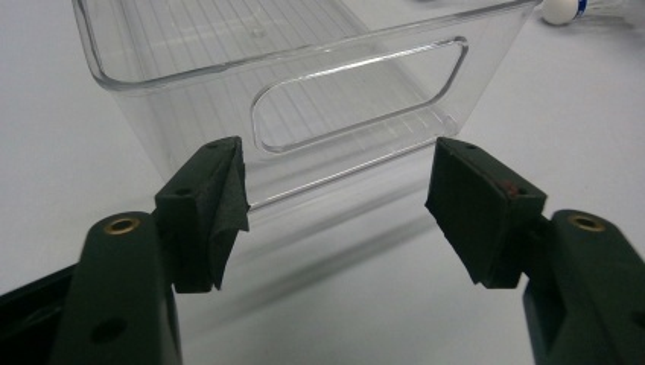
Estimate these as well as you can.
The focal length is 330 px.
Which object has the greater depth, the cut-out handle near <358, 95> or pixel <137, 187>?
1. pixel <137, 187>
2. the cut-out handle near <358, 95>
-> 2.
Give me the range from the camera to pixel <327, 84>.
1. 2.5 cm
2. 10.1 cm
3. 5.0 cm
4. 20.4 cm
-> 4.
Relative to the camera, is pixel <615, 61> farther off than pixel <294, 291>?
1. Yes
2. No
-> 1.
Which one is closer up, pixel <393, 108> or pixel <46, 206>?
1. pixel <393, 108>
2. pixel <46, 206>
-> 2.
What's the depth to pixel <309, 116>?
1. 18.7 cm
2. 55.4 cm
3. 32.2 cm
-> 1.
